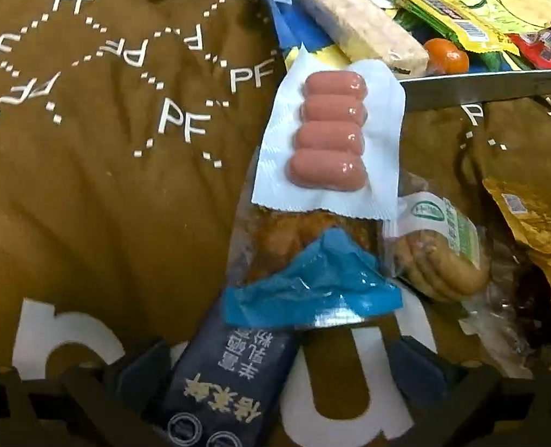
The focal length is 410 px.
Prompt: Give me the range from the camera to the point at x=361, y=340.
a: 5.0 centimeters b: 15.2 centimeters c: 26.4 centimeters d: 8.7 centimeters
Response: b

Prompt: From where the camera sits, does the point at x=475, y=270 lie nearer than the navy bar at x=224, y=386?
a: Yes b: No
Response: b

Prompt: I need to know which is nearer the camera, the point at x=68, y=316 or the point at x=472, y=288.
a: the point at x=472, y=288 b: the point at x=68, y=316
Response: b

Prompt: Between the point at x=261, y=379 and the point at x=118, y=259, what's closest to the camera?
a: the point at x=118, y=259 b: the point at x=261, y=379
Response: b

